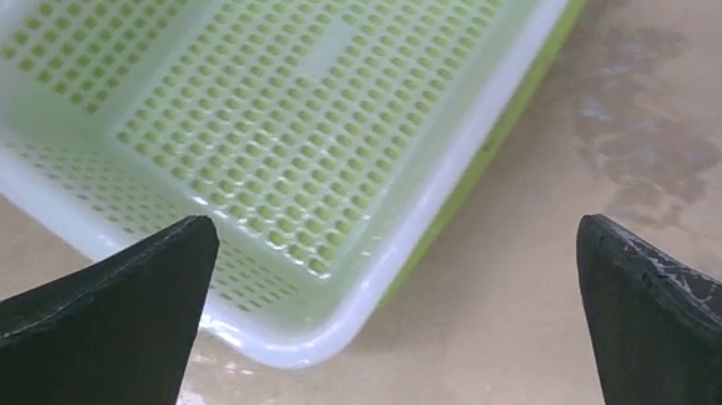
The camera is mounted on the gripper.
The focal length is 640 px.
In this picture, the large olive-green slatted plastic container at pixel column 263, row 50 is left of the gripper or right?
Left
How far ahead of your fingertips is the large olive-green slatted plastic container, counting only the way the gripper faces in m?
0.255 meters
